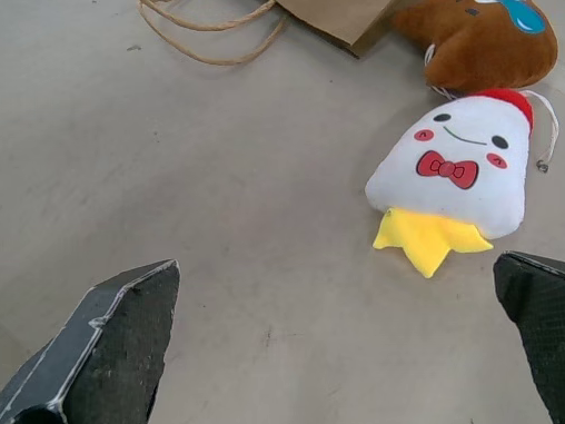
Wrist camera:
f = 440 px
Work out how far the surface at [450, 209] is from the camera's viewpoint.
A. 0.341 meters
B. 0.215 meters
B

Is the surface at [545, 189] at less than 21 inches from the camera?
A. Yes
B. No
A

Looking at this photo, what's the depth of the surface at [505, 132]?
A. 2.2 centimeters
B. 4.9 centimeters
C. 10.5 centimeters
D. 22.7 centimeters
D

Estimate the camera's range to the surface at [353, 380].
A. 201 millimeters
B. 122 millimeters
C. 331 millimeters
A

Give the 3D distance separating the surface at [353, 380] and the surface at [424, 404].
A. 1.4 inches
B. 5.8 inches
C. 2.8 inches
A

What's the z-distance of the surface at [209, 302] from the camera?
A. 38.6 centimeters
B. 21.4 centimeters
B

